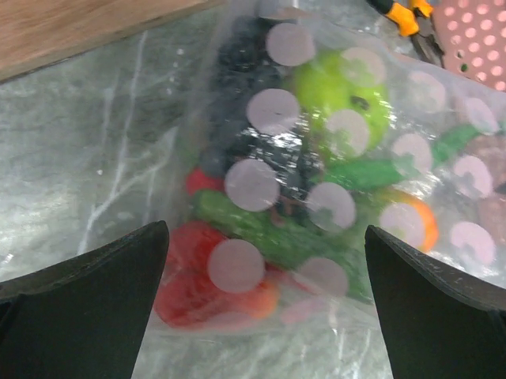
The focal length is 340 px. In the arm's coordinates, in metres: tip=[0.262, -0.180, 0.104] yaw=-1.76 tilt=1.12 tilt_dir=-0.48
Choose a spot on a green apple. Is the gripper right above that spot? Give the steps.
Green apple: at (342, 99)
Spot straight below the gripper: (247, 232)
Gap right in the image ≈ 0.048 m
Gap up in the image ≈ 0.074 m
Image right, in the arm's axes = (cos(yaw), sin(yaw)) = (cos(-1.76), sin(-1.76)) = (-0.188, -0.982)
Image up, in the arm's axes = (-sin(yaw), cos(yaw)) = (0.982, -0.188)
Move = gap right * image right + gap up * image up = 0.048 * (-0.188, -0.982) + 0.074 * (0.982, -0.188) = (0.064, -0.061) m
Goal = tip + move = (0.262, -0.180) + (0.064, -0.061) = (0.326, -0.241) m
Length of the move = sqrt(0.064^2 + (-0.061)^2) = 0.088 m
Lined up (within 0.02 m)? 0.088 >= 0.02, so no
